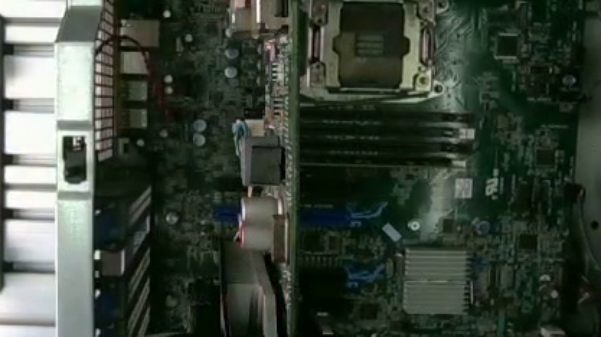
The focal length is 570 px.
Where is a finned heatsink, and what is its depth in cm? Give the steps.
Location: (434, 281)
Opposite edges: (434, 314), (436, 249)
Apparent span = √((436 - 434)² + (314 - 249)²) = 65 px
Actual span ≈ 4.5 cm
Distance = focal length × actual span / apparent span = 570 × 4.5 / 65 = 39.5 cm
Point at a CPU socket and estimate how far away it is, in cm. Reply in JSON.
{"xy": [384, 42], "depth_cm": 37.5}
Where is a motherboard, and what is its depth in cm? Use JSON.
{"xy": [479, 162], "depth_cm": 38.2}
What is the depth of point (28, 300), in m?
0.414
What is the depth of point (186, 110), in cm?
38.4
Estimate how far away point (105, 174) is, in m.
0.320
